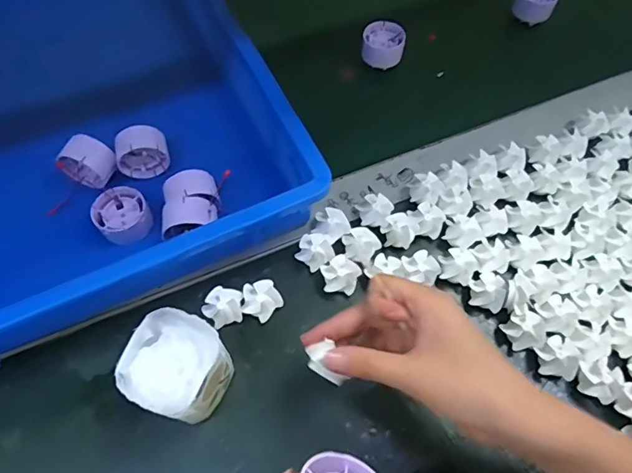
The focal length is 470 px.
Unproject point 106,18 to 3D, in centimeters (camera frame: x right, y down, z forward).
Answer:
(-30.5, -31.9, 68.8)

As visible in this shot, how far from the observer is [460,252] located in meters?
0.42

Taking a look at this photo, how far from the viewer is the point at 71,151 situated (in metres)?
0.43

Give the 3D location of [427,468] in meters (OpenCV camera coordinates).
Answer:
(0.086, 0.178, 0.361)

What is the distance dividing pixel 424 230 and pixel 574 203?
0.14 m

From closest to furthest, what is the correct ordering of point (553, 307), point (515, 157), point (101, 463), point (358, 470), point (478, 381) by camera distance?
point (358, 470) → point (478, 381) → point (101, 463) → point (553, 307) → point (515, 157)

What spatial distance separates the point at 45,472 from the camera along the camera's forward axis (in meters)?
0.35

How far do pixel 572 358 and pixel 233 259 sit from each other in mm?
291

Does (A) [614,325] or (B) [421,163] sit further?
(B) [421,163]

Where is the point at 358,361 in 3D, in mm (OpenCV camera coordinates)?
(26, 78, 293)

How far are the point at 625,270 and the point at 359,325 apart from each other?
0.842ft

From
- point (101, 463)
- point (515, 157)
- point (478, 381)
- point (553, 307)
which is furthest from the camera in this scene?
point (515, 157)

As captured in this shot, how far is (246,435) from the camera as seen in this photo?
14.32 inches

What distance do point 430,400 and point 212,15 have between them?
1.426 feet

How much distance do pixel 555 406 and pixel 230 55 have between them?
41.8 cm

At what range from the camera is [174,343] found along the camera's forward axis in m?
0.34

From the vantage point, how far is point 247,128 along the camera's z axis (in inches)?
18.48

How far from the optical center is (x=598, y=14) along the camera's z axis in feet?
3.26

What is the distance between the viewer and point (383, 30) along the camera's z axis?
0.54 meters

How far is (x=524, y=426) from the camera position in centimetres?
26.9

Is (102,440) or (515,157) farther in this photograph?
(515,157)

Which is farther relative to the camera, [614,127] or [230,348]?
[614,127]

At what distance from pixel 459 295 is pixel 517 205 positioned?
104 millimetres
